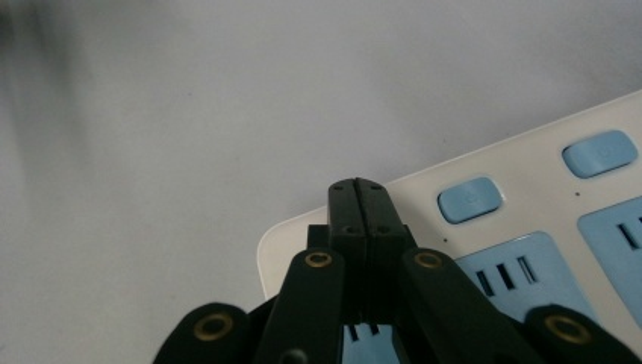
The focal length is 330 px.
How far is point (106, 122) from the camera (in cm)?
18.8
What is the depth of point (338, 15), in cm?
17.6
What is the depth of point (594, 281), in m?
0.092
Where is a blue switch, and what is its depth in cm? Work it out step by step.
Location: (604, 152)
Edges: (594, 137), (606, 170)
Span in the image = √((606 - 594)² + (170 - 137)²) = 35 px
True span ≈ 1.1 cm
Distance from the camera = focal length · true span / span in the image = 330 · 1.1 / 35 = 10.4 cm
